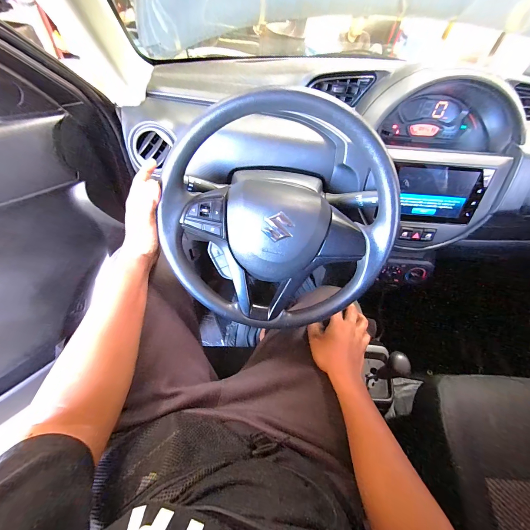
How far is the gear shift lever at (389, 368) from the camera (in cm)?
61.3
